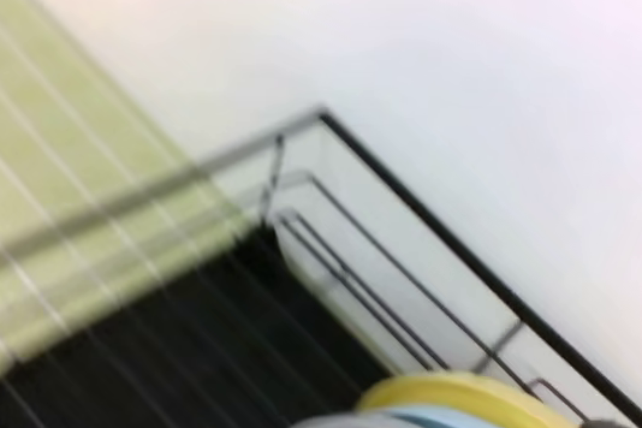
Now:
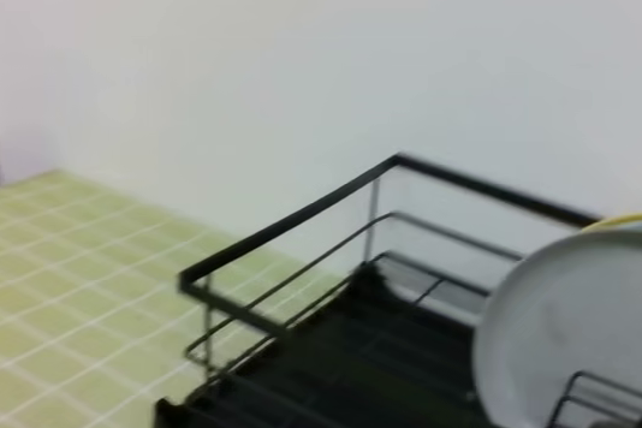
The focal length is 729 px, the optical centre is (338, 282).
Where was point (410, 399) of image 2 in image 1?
out of view
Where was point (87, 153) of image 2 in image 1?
out of view
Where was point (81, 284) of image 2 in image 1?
out of view
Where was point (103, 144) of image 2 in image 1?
out of view
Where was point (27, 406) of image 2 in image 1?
out of view
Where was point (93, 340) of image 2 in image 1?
out of view
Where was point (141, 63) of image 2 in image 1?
out of view
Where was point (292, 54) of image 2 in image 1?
out of view
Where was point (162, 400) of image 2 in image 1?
out of view
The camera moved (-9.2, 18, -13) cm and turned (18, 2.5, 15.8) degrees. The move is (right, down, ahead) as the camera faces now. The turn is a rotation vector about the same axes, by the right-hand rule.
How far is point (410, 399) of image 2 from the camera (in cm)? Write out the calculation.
Match in image 1: out of view, so can't triangulate
Depth ≈ 38.3 cm
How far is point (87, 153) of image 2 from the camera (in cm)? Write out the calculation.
Match in image 1: out of view, so can't triangulate
Depth ≈ 86.2 cm
